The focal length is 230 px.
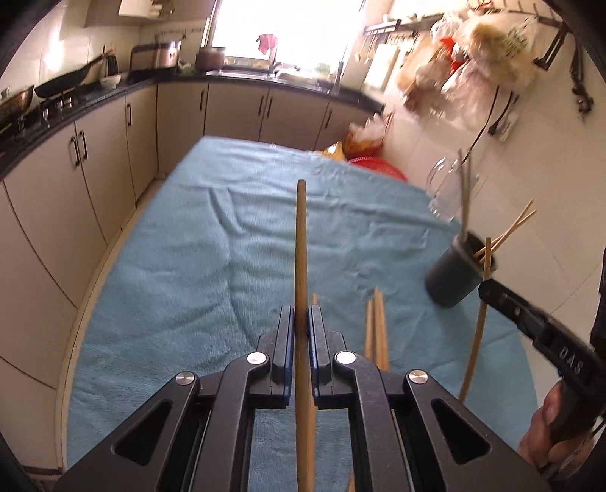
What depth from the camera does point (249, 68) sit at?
1346 millimetres

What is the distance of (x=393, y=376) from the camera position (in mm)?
70

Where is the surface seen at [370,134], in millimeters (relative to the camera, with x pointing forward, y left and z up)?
(1127, -379, 646)

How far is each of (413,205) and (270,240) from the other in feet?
1.264

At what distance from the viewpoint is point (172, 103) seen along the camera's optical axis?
3.494 feet

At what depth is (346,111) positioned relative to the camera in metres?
1.230

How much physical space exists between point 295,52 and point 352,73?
1.563 feet

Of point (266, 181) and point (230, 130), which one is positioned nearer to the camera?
point (266, 181)

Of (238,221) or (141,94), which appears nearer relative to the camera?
(238,221)

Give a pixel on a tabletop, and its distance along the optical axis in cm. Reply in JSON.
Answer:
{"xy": [197, 242], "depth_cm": 26.7}

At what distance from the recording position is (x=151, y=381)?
0.146 metres

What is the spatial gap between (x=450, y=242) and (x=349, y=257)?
299 mm

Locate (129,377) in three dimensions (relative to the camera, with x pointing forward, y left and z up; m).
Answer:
(0.139, 0.150, -0.110)

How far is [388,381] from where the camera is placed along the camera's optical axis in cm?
6.8

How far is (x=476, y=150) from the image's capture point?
56.9 cm

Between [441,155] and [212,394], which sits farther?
[441,155]

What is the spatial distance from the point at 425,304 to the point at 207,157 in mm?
466

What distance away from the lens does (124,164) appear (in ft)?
3.027
